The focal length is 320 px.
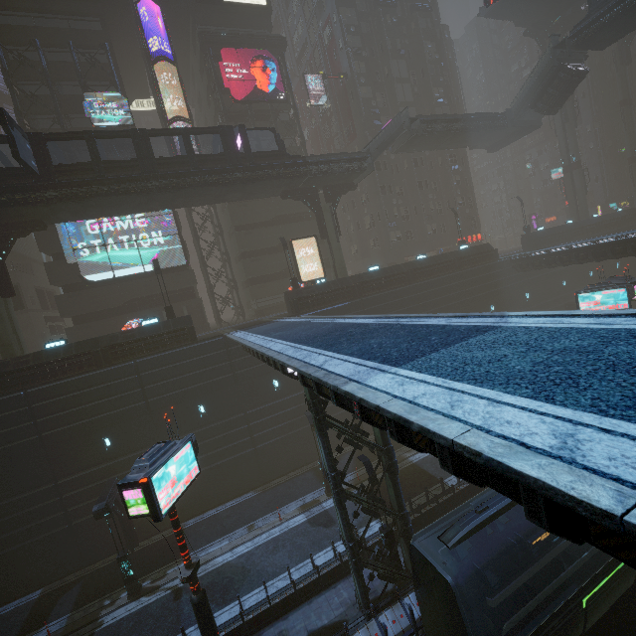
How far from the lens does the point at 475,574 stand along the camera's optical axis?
10.2 m

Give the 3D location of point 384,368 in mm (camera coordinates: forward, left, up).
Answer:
(5684, -1181, -897)

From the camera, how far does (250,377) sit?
24172 mm

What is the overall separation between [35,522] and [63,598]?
464 centimetres

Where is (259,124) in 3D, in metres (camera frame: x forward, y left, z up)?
(36.25, 6.63, 22.03)

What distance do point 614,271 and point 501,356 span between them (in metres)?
52.7

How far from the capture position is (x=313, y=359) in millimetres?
7836

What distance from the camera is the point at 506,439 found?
2.82 m

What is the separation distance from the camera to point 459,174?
147 ft

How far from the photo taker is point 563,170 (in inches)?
1796

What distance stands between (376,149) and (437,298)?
1521 cm

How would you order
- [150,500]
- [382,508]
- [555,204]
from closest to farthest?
[150,500] → [382,508] → [555,204]

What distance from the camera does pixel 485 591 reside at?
10055mm

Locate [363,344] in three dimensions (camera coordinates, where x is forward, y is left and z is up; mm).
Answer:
(8109, -1153, -672)

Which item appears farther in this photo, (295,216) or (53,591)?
(295,216)

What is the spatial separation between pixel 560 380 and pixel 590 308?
23121 mm

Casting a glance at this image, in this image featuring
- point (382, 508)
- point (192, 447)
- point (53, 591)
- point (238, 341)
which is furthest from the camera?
point (53, 591)

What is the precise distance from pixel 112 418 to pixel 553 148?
274ft

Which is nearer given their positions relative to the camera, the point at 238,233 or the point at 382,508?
the point at 382,508

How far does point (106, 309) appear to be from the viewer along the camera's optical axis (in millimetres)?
31000

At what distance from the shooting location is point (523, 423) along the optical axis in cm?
295

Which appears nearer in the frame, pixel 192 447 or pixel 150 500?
pixel 150 500

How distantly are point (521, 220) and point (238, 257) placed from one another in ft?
220
